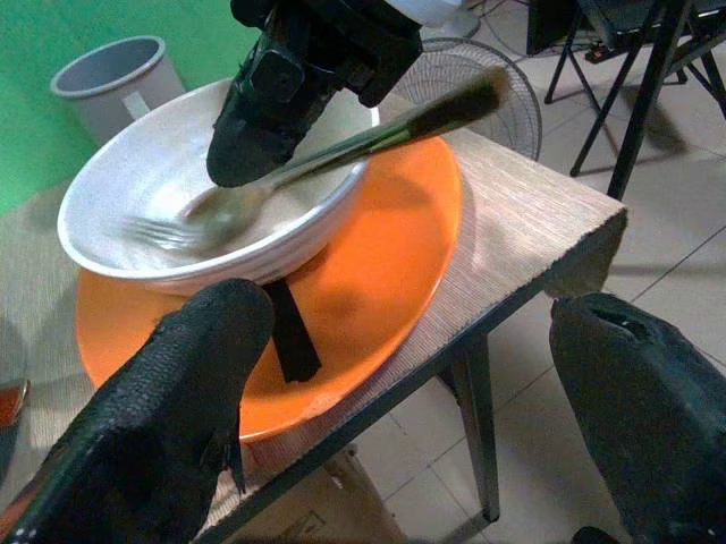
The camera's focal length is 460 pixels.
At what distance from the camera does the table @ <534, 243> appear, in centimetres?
~22.2 centimetres
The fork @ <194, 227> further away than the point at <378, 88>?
yes
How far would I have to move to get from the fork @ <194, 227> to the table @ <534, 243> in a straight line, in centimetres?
~18.0 centimetres
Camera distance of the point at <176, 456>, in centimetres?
~6.2 centimetres
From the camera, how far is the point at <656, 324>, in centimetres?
~7.6 centimetres
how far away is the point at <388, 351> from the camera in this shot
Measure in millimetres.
~190 millimetres
